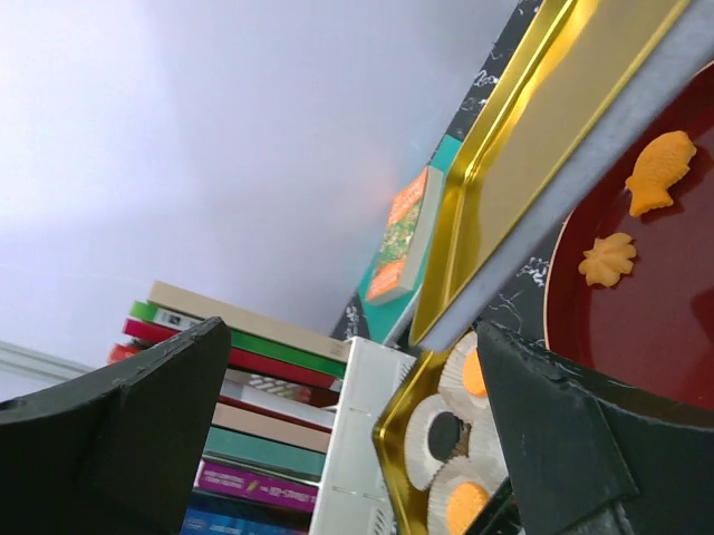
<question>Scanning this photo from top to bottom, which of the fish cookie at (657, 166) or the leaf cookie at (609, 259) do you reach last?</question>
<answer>the leaf cookie</answer>
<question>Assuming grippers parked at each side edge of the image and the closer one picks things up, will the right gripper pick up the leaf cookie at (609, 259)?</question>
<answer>yes</answer>
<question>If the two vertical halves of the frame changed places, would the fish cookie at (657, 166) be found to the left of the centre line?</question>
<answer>yes</answer>
